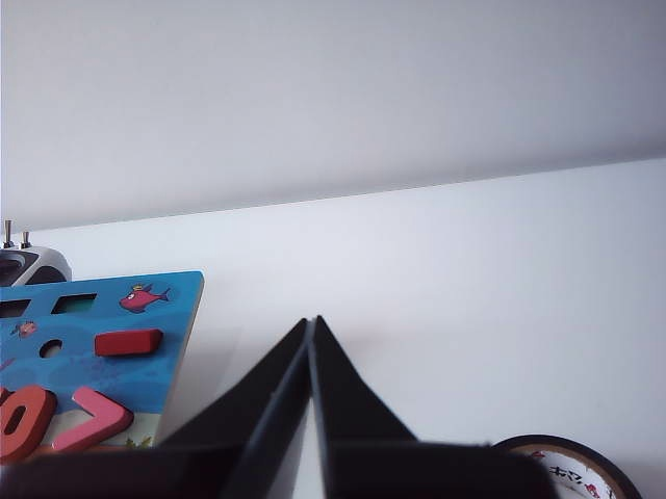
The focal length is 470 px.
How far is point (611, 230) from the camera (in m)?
0.381
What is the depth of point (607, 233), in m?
0.379
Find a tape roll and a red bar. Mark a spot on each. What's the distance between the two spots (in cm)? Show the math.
Tape roll: pixel (581, 473), depth ≈ 18.2 cm
Red bar: pixel (132, 342), depth ≈ 24.5 cm
Offset in the image plane ≈ 20.3 cm
Depth offset = 24.5 - 18.2 = 6.3 cm
Total distance = √(offset in the image plane² + depth offset²) = √(20.3² + 6.3²) = 21.3 cm
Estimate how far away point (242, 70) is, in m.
0.492
